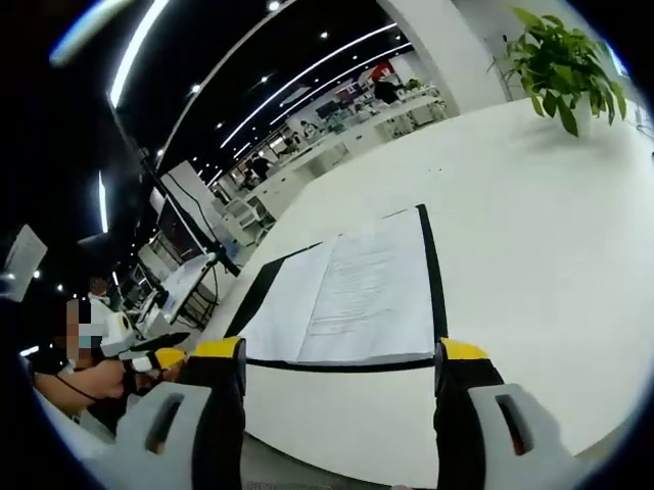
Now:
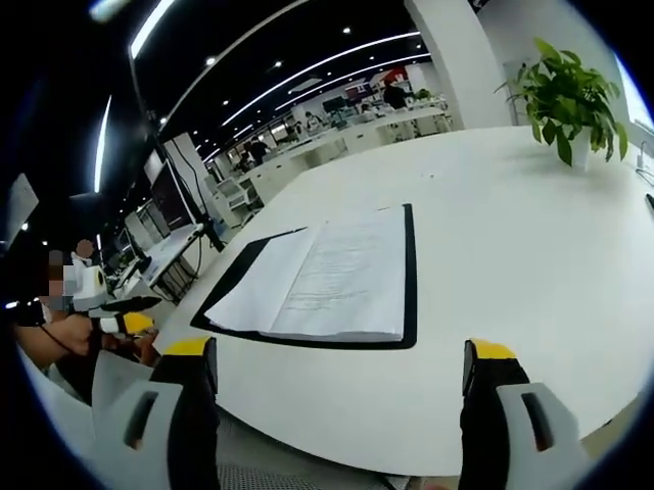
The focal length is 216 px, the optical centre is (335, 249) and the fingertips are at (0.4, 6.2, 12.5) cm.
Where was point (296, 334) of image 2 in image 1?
[325, 361]
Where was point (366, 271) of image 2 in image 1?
[388, 285]
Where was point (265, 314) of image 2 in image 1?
[290, 343]
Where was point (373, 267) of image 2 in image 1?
[395, 281]
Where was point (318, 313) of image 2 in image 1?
[344, 337]
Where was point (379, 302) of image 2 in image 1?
[407, 319]
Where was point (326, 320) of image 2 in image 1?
[354, 343]
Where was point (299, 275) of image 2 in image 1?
[320, 296]
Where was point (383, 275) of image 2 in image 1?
[407, 288]
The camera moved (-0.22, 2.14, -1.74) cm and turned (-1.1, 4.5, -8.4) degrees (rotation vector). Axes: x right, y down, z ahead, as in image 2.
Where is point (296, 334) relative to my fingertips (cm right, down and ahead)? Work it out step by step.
Match in image 1: (325, 361)
Lens distortion: too large to triangulate
Depth by eye ≈ 26.8 cm
Right of the camera ≈ -5.1 cm
Down from the camera ≈ 11.3 cm
From the fingertips = (right, down, depth) − fingertips = (-5.1, 11.3, 26.8) − (0.4, 6.2, 12.5) = (-5.5, 5.1, 14.3) cm
Would the fingertips close on that exact spot? no
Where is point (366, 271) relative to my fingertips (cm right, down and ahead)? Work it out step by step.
Match in image 1: (388, 285)
Lens distortion: too large to triangulate
Depth by eye ≈ 31.6 cm
Right of the camera = (x − centre x) × depth / focal length = (366 − 335) × 31.6 / 216 = 4.5 cm
Down from the camera = (y − centre y) × depth / focal length = (271 − 249) × 31.6 / 216 = 3.2 cm
From the fingertips = (right, down, depth) − fingertips = (4.5, 3.2, 31.6) − (0.4, 6.2, 12.5) = (4.1, -3.0, 19.1) cm
Would the fingertips close on that exact spot? no
